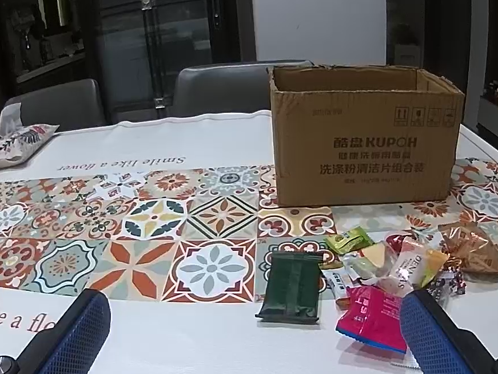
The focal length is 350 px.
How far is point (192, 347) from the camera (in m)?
0.268
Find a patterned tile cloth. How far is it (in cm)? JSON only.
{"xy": [165, 235], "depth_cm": 40.9}
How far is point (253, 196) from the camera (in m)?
0.471
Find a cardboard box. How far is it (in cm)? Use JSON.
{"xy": [343, 123], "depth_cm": 37.6}
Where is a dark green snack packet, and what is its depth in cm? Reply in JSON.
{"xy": [292, 292], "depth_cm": 30.1}
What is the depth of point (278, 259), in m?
0.345
